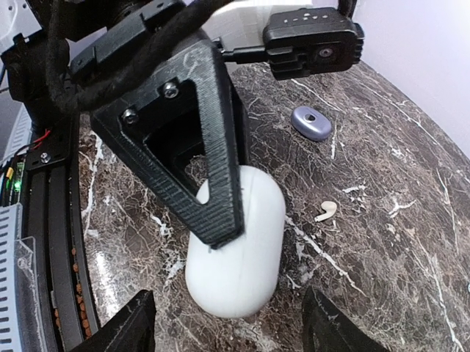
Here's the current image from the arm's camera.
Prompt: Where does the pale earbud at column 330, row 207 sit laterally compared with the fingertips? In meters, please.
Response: Probably 0.114 meters to the right.

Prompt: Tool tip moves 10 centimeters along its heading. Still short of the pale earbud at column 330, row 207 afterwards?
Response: Yes

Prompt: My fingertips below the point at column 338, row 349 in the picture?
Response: No.

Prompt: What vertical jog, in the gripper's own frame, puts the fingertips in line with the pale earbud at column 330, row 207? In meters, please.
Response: Shift 0.058 meters down.

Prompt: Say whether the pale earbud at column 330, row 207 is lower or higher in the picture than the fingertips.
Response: The pale earbud at column 330, row 207 is higher in the picture.

